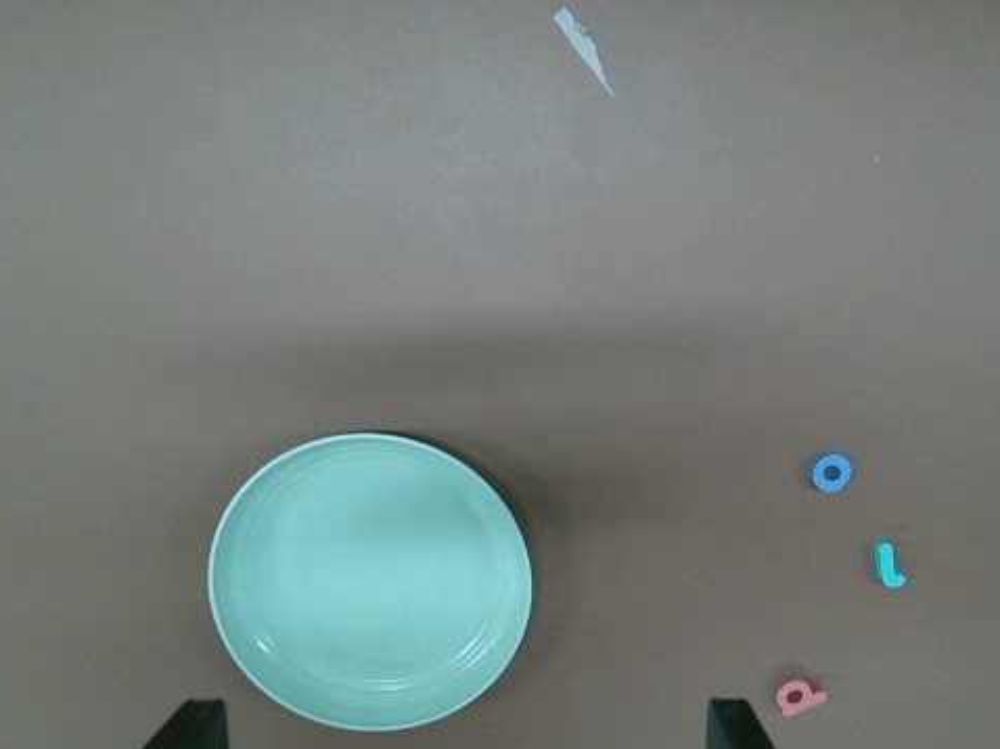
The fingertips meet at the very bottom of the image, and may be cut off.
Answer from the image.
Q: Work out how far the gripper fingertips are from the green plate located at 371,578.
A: 364 millimeters.
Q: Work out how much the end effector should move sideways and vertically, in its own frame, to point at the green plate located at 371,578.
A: Left 86 millimeters, then down 75 millimeters.
